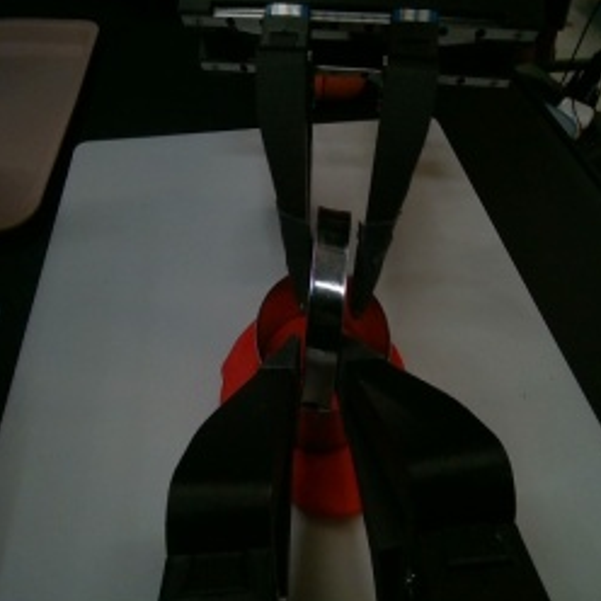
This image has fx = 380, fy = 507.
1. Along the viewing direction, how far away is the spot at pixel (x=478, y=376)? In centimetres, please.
about 16.1 centimetres
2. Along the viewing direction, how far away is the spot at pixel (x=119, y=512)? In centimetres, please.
about 12.8 centimetres
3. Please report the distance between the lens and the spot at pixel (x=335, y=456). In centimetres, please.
about 13.7 centimetres
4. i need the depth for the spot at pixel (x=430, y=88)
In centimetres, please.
about 13.1 centimetres
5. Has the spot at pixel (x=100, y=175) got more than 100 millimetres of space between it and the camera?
yes
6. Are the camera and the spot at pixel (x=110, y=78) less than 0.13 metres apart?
no
